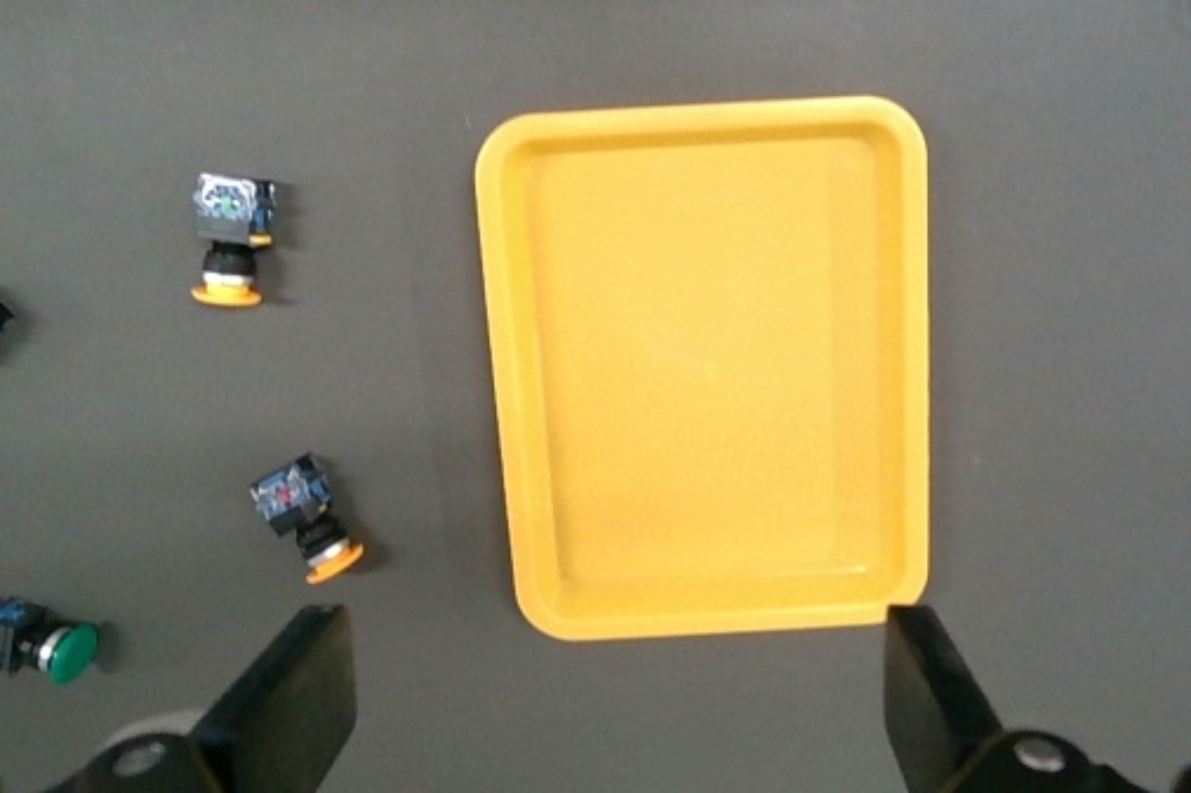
Operator: Grasp planning: width of the yellow tray (cm)? Just the number.
Robot: 26
Operator: Distance of the yellow tray located at column 707, row 368 relative to the yellow buttons located at column 231, row 241 (cm)? Just the number.
Robot: 30
Operator: Please tell me the depth of the yellow buttons as seen from the camera. In cm, please. Just the number.
Robot: 55
